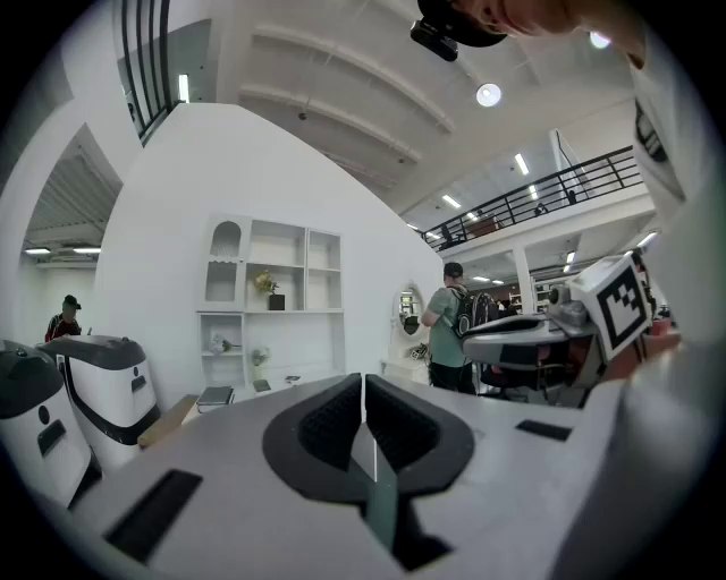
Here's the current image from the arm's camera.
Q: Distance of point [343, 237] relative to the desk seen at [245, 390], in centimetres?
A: 134 centimeters
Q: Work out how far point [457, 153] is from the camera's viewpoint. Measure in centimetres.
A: 380 centimeters
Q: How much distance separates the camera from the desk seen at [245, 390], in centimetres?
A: 87 centimeters
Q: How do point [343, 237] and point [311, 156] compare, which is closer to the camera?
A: Point [343, 237]
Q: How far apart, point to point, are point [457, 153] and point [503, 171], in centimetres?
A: 138 centimeters
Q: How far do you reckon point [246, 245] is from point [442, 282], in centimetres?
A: 261 centimeters
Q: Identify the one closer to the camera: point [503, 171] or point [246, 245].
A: Point [246, 245]
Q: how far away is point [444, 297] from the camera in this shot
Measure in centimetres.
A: 136 centimeters
